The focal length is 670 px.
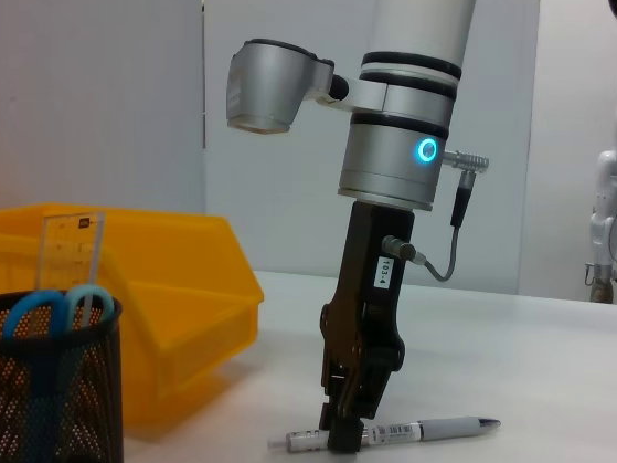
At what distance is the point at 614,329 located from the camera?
65.2 cm

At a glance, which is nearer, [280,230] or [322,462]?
[322,462]

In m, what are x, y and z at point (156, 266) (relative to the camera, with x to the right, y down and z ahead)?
(-0.123, 0.029, 0.542)

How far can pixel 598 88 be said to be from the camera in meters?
2.288

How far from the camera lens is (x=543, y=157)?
2379 millimetres

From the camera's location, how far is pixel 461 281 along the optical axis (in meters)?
0.801

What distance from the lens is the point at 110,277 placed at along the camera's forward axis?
0.402 metres

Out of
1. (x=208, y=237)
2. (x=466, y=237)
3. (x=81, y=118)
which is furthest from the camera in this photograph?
(x=466, y=237)

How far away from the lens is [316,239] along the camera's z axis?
850 mm

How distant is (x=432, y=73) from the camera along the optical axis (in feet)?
1.198

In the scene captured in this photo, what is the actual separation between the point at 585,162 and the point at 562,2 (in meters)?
0.542

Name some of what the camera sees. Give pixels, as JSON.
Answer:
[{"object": "clear ruler", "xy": [71, 251]}]

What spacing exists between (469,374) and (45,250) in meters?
0.353

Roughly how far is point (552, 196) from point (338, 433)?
7.124 ft

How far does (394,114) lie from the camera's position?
14.45 inches

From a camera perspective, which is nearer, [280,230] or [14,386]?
[14,386]

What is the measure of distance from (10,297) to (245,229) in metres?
0.532

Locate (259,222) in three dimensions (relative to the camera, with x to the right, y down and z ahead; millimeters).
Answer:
(-63, -12, 871)
